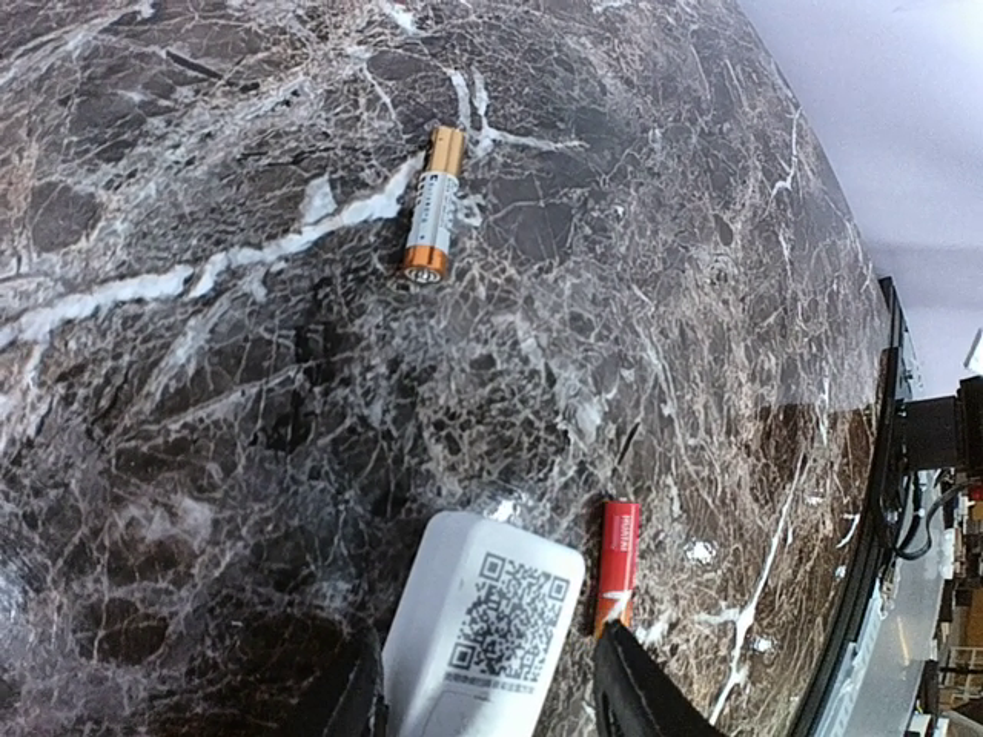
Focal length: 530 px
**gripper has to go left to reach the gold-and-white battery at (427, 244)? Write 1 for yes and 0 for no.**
1

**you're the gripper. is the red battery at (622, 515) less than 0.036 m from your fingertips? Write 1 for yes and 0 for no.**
0

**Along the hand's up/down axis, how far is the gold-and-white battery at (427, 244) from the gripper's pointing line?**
0.065 m up

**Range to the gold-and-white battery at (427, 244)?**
0.120 m

